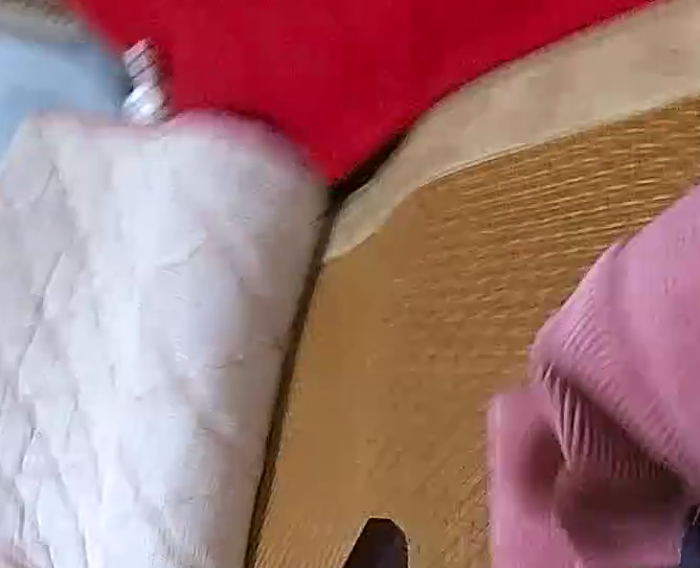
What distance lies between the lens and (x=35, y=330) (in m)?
0.633

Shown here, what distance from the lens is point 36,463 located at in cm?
60.2

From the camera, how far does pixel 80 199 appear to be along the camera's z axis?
639 millimetres

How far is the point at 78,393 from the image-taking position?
1.919ft

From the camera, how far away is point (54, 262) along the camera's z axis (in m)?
0.639

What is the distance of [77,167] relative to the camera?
2.149 feet

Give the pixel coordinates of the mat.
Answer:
[445,295]

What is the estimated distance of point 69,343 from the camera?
23.79 inches

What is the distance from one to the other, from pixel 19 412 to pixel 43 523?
115mm

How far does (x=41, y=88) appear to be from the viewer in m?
0.963

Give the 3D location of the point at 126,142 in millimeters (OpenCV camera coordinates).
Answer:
(-229, -140, 611)

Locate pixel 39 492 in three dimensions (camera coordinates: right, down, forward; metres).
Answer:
(-0.337, 0.198, 0.597)
